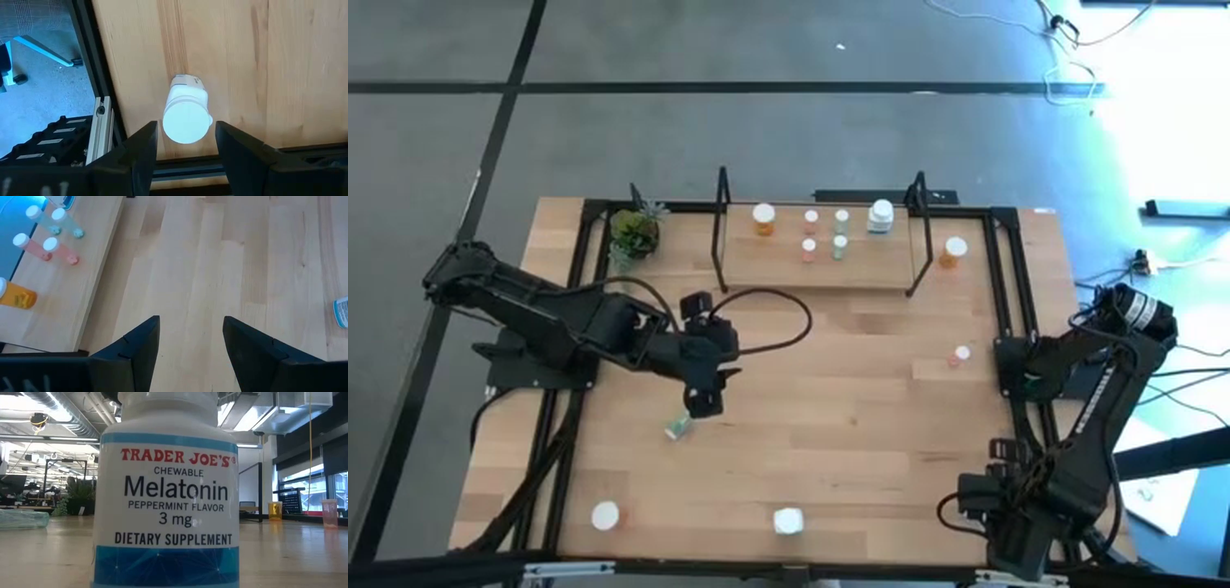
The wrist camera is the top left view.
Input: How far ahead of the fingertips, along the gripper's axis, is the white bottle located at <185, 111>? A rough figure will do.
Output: Roughly 3 cm ahead of the tips.
